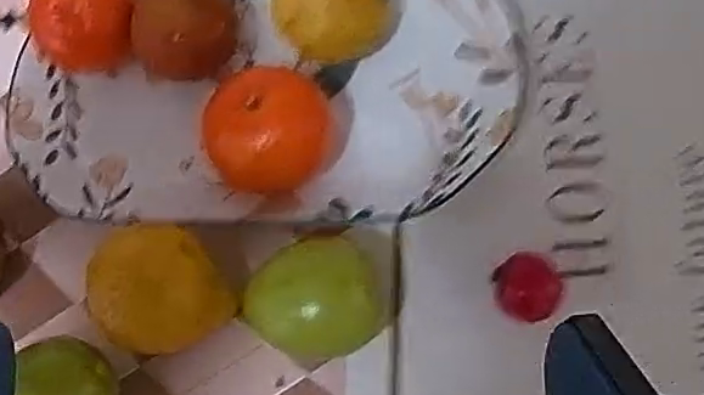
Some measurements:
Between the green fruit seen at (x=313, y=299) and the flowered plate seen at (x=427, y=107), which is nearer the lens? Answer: the green fruit
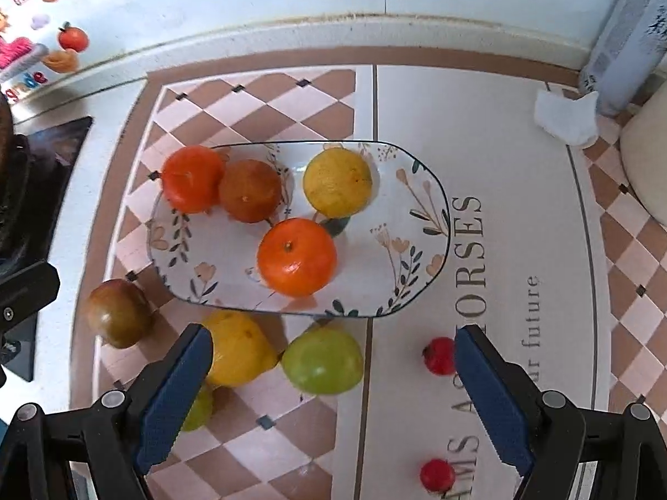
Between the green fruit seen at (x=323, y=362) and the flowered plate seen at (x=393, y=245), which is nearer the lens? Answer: the green fruit
